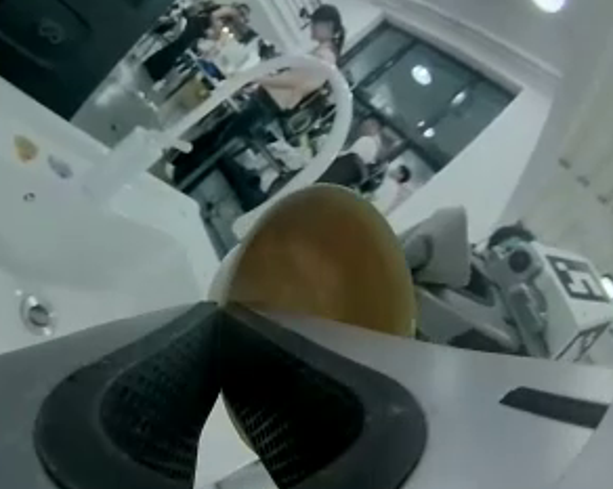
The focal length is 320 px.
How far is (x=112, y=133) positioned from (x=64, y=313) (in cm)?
179.4

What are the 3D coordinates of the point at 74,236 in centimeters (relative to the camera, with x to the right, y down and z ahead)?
(-33.8, 0.5, 40.0)

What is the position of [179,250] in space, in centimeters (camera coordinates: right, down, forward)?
(-22.8, 1.9, 56.4)

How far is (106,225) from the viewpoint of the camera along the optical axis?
1.410 ft

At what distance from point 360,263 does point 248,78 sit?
0.319 m

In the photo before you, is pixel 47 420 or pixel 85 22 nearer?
pixel 47 420

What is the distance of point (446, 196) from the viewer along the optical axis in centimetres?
415.3

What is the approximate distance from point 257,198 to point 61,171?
1.313m

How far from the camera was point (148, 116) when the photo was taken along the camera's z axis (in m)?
2.383

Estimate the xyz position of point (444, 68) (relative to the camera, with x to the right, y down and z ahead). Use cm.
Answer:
(236.0, -264.6, 467.0)

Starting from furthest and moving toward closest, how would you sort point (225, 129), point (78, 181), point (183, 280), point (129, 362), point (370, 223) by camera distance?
point (225, 129), point (183, 280), point (78, 181), point (370, 223), point (129, 362)

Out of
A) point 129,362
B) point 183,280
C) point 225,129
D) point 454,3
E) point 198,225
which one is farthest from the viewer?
point 454,3

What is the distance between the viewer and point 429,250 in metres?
0.184

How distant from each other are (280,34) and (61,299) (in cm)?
622.3

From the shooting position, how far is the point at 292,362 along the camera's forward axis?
0.289 feet

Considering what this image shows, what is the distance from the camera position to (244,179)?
5.574ft

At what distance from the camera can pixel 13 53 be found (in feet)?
1.092

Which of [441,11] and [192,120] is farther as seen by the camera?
[441,11]

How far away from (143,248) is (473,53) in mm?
5222

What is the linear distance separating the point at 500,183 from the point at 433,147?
49.17 inches

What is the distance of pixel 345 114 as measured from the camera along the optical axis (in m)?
0.291

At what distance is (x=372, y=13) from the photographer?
5.047m

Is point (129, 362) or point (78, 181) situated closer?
point (129, 362)
